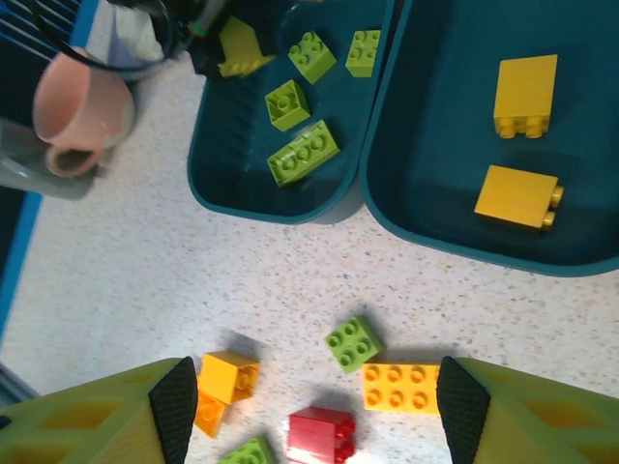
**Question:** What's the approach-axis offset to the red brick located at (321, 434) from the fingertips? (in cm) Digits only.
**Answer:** 10.9

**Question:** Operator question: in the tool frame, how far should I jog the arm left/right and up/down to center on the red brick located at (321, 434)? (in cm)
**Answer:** right: 0.6, down: 17.3

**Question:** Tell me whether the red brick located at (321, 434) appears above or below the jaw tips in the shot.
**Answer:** Below

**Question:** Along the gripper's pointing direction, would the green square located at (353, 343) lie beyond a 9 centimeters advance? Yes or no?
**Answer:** Yes

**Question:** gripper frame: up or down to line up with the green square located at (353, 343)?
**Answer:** down

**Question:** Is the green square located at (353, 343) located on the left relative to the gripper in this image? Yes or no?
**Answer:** No

